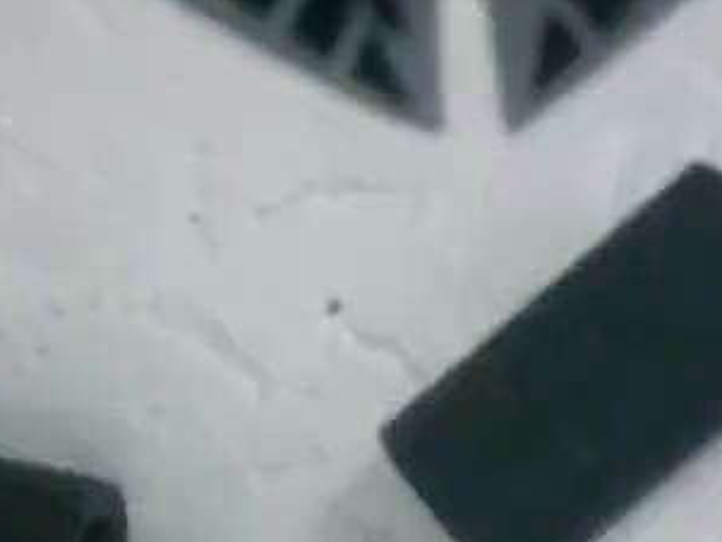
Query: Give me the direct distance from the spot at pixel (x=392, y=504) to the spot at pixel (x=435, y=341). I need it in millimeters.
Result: 30
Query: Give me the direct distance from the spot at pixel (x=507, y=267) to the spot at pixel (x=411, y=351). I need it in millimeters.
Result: 23
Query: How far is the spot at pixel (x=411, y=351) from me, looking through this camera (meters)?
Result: 0.195
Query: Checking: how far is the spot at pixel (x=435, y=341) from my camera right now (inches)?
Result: 7.7
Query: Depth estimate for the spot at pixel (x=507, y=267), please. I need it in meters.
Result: 0.196
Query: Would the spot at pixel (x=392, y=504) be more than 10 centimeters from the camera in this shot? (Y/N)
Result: Y
